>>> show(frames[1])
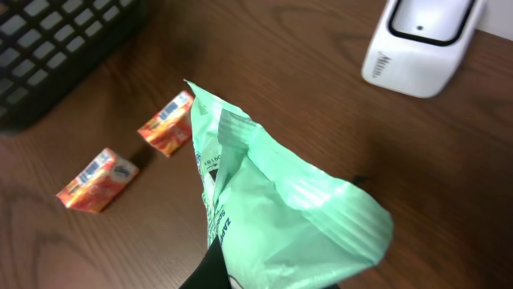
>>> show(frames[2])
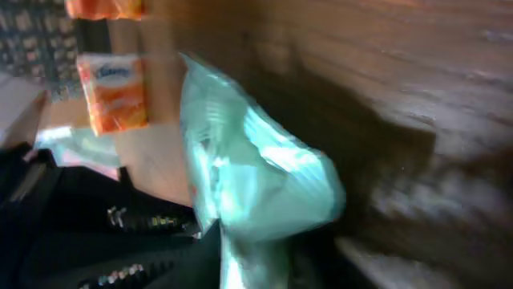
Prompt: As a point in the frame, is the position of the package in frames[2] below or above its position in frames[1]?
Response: Above

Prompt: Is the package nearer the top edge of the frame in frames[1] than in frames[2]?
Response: No

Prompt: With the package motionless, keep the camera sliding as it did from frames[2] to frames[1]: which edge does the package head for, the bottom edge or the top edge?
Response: The bottom edge

